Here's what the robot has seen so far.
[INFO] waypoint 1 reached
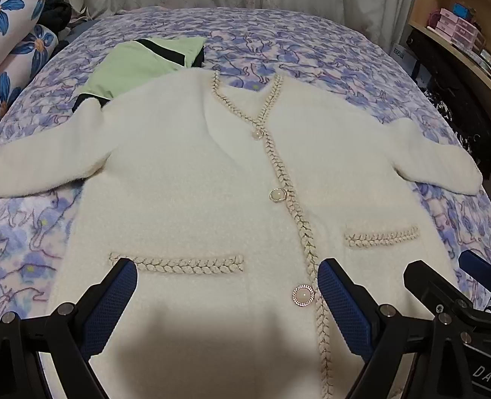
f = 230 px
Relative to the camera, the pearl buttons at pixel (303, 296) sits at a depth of 0.212 m.
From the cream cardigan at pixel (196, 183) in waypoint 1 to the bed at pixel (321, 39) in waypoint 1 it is 0.823 m.
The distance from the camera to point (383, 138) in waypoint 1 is 0.401 m.
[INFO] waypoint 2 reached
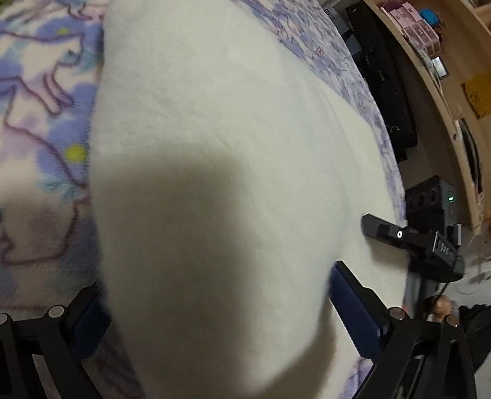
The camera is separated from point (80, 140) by 0.105 m.
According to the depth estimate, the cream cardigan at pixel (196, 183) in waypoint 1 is 0.295 m from the camera.
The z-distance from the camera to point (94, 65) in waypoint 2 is 0.117 m.
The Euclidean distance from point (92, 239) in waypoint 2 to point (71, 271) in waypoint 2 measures 0.021 m.
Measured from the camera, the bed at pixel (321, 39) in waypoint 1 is 0.719 m away.
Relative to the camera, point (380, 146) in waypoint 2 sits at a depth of 0.487 m.
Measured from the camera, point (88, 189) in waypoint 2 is 0.103 m away.
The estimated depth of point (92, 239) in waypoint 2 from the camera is 0.099 m.
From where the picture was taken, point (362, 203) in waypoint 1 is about 0.305 m away.
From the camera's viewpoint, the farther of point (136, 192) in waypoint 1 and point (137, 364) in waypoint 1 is point (136, 192) in waypoint 1.
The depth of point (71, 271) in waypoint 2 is 0.086 m.
